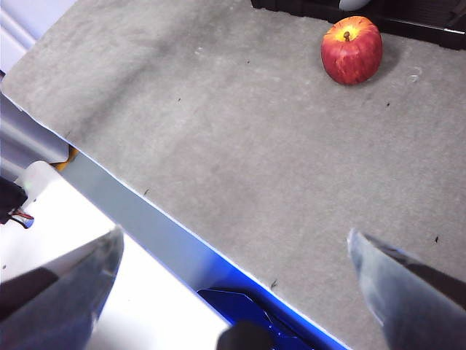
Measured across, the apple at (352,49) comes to 6.8 centimeters.
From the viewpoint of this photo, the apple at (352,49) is 36.9 centimeters away.
